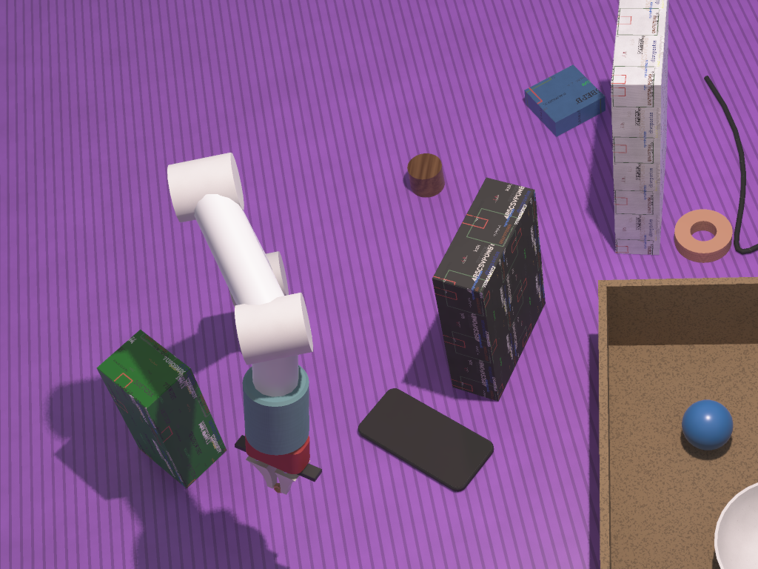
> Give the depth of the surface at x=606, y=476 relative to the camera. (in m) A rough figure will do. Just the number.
1.5
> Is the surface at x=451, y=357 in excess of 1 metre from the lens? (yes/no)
yes
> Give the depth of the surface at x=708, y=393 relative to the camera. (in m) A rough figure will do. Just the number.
1.7
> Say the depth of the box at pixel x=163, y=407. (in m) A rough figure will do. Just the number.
1.6
